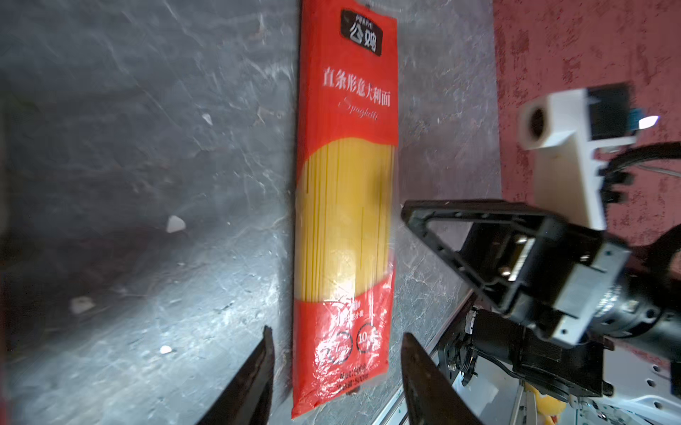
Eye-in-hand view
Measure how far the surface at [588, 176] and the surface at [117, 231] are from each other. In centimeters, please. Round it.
27 cm
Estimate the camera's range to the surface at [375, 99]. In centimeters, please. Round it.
19 cm
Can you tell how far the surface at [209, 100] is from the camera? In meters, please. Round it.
0.14 m
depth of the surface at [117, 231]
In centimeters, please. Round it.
12 cm
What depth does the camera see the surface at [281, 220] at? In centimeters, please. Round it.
17 cm
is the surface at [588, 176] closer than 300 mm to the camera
Yes
